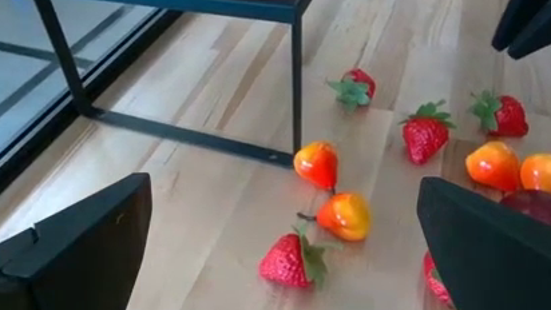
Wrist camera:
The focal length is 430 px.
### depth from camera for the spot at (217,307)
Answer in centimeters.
roughly 26.5 centimeters

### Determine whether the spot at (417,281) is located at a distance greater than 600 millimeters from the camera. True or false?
false

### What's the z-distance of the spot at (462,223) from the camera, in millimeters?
roughly 92 millimeters

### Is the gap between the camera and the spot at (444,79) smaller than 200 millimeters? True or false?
false

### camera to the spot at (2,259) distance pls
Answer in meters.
roughly 0.063 meters

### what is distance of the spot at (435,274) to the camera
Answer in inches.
roughly 10.3 inches

